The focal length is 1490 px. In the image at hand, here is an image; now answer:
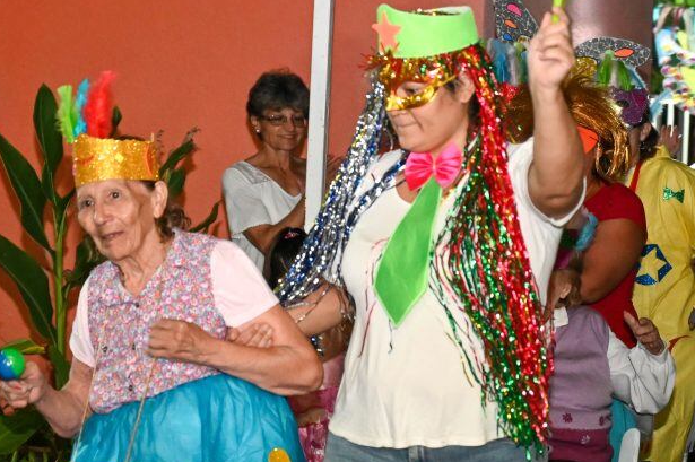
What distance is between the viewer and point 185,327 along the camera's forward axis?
3.94 meters

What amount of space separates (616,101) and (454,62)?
2699 millimetres

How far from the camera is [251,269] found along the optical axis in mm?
4245

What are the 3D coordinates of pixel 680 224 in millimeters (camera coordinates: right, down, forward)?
(1468, -30, 6535)

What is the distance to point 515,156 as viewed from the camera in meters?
3.44

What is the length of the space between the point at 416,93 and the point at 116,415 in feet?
4.43

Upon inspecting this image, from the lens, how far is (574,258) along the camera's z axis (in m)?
5.18

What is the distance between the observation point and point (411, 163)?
11.5 ft

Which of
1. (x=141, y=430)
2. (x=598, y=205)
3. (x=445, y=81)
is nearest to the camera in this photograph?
(x=445, y=81)

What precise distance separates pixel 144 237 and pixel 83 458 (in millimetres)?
645

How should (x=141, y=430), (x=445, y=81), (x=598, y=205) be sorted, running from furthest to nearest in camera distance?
(x=598, y=205) > (x=141, y=430) > (x=445, y=81)

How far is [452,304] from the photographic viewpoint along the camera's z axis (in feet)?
11.2

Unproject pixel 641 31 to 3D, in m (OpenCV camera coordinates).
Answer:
(2.10, -1.43, 10.68)

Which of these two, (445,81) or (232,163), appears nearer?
(445,81)

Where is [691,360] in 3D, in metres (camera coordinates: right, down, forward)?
(1.53, 0.58, 6.60)

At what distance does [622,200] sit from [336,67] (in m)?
2.31

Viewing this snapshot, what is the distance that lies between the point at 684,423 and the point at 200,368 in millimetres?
3030

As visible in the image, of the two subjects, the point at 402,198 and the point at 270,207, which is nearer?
the point at 402,198

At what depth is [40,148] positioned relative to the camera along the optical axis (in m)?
7.38

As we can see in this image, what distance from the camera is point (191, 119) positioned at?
7415 mm

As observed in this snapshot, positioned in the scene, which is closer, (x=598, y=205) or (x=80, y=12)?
(x=598, y=205)

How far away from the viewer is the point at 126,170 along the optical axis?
421cm

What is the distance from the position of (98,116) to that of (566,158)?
164cm
